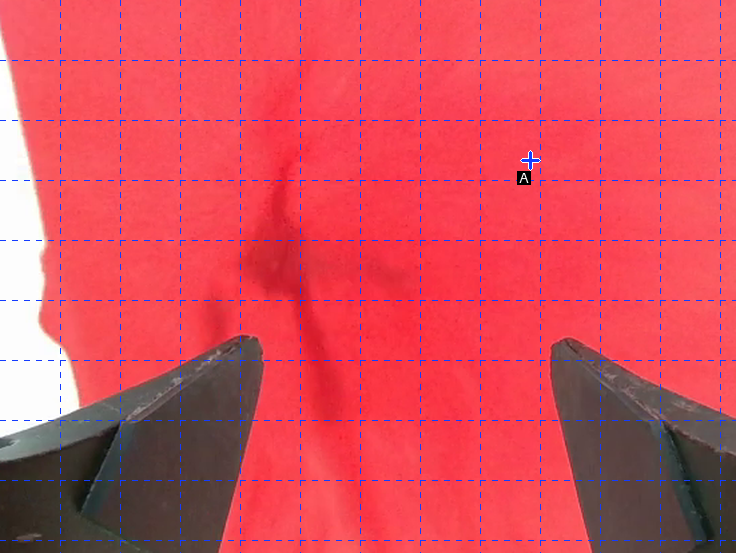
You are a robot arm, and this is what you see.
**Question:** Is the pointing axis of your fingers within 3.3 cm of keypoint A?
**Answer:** No.

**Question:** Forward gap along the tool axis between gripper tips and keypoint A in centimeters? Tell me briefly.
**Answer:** 8.8 cm.

